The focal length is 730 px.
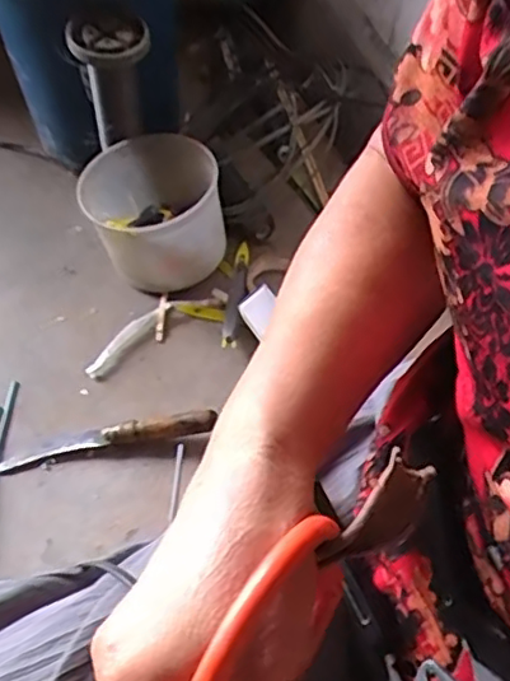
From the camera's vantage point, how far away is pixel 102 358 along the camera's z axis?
0.85m

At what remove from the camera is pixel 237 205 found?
3.030 feet

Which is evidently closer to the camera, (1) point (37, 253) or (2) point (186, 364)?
(2) point (186, 364)

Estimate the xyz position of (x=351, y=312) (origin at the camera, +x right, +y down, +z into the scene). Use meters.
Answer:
(0.040, -0.011, 0.302)

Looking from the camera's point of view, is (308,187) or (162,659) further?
(308,187)

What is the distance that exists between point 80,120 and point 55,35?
13.2 cm

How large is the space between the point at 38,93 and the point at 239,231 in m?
0.32

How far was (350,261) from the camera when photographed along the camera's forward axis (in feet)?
1.05

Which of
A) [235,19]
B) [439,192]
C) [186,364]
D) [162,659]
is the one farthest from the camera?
[235,19]

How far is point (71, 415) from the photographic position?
0.80m

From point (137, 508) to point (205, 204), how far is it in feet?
1.13

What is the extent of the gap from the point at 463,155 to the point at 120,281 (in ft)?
2.36

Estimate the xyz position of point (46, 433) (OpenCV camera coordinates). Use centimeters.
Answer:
(-22.1, 10.0, 78.1)

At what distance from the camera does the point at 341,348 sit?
0.29 meters

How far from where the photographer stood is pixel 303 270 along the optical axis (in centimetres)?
33.8

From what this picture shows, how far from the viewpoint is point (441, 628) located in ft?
1.00

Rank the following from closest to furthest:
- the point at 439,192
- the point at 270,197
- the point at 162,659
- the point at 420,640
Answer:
1. the point at 162,659
2. the point at 439,192
3. the point at 420,640
4. the point at 270,197

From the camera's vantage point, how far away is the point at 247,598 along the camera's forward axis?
20.6 cm

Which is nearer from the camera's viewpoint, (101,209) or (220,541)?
(220,541)

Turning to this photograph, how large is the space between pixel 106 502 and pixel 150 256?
27.8 centimetres

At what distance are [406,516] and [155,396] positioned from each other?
23.27 inches

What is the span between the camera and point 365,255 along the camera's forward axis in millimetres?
325

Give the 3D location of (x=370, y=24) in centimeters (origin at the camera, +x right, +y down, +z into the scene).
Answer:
(15.7, -42.0, 101.9)
